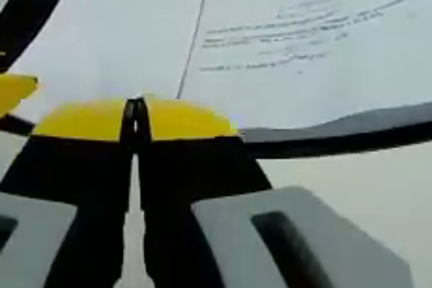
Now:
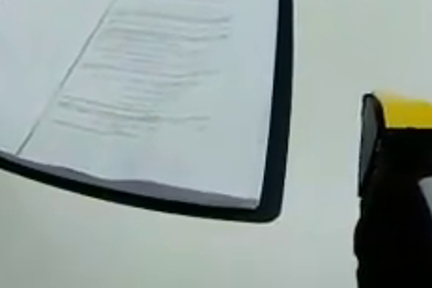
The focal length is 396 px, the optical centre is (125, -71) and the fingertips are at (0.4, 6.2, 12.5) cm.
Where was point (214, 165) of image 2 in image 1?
out of view
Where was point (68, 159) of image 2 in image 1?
[242, 117]
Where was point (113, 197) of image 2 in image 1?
[319, 149]
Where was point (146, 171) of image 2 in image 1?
[354, 98]
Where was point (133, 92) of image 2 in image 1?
out of view
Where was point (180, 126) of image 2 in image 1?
[377, 19]
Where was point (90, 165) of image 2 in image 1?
[275, 115]
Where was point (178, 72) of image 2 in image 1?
out of view
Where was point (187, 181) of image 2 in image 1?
[411, 94]
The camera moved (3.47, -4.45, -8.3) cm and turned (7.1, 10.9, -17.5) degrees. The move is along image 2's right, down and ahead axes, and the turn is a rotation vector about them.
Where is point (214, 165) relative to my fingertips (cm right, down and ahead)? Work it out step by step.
In image 1: out of view, so can't triangulate
Depth by eye ≈ 23.1 cm
Right of the camera ≈ 6.0 cm
Down from the camera ≈ 16.1 cm
Offset = (right, down, depth) - fingertips = (6.0, 16.1, 23.1) - (0.4, 6.2, 12.5) = (5.6, 9.9, 10.6) cm
Between the fingers? no
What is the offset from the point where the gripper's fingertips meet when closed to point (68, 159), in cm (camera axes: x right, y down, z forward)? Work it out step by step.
In image 1: (242, 117)
Lens distortion: too large to triangulate
Depth by eye ≈ 26.0 cm
Right of the camera ≈ -4.3 cm
Down from the camera ≈ 17.3 cm
Offset = (right, down, depth) - fingertips = (-4.3, 17.3, 26.0) - (0.4, 6.2, 12.5) = (-4.7, 11.1, 13.5) cm
Between the fingers? no
